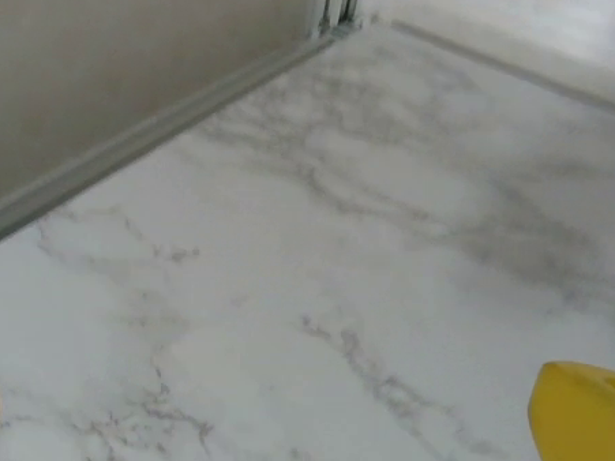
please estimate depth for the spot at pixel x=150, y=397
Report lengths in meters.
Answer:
0.212 meters.
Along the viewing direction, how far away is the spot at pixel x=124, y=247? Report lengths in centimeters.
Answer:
26.4 centimeters from the camera.
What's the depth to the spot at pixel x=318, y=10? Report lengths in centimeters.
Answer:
I'd estimate 54.3 centimeters.
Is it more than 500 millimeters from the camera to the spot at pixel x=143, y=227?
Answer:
no
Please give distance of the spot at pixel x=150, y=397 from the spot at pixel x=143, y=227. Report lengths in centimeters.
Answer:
Approximately 9.8 centimeters.
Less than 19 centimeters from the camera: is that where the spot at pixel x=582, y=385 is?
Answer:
yes
